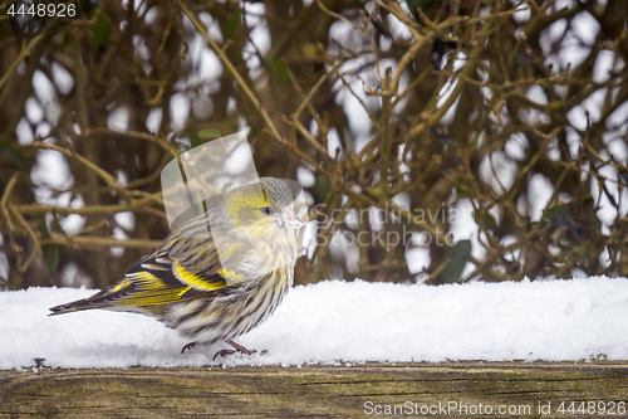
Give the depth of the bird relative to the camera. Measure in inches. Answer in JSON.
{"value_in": 14.4}
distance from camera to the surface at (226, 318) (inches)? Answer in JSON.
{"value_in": 14.3}
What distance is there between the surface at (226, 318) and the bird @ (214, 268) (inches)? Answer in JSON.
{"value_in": 0.9}
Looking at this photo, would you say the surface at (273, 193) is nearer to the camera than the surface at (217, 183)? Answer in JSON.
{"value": true}
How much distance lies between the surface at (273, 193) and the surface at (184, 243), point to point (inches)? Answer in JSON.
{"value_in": 1.9}
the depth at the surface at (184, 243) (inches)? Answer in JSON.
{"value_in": 14.8}
